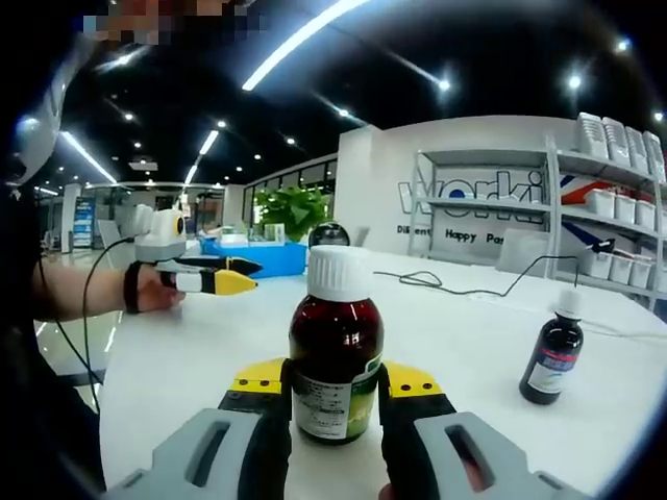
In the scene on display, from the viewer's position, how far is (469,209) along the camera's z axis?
2246mm

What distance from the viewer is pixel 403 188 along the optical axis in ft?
9.27

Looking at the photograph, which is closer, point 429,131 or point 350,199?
point 429,131

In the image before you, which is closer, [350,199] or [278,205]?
[278,205]

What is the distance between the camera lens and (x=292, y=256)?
550 millimetres

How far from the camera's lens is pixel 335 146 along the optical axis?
12.898 feet

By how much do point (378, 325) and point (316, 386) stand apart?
40 millimetres

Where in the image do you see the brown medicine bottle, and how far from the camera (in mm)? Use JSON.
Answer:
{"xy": [335, 354], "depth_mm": 83}

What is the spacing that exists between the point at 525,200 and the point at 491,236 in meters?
0.62

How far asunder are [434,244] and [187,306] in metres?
2.69

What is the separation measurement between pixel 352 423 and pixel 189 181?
697.1 cm

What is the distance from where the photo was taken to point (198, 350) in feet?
0.57

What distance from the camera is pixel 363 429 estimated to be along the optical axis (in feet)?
0.33

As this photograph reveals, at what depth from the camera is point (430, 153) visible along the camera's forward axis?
6.920 feet

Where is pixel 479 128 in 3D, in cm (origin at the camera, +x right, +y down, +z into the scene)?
(171.0, -159.8, 202.4)

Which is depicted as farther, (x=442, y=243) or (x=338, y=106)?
(x=338, y=106)

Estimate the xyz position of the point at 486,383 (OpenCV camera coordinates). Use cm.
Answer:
(13.1, 11.7, 14.6)

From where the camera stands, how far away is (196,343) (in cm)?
18.4
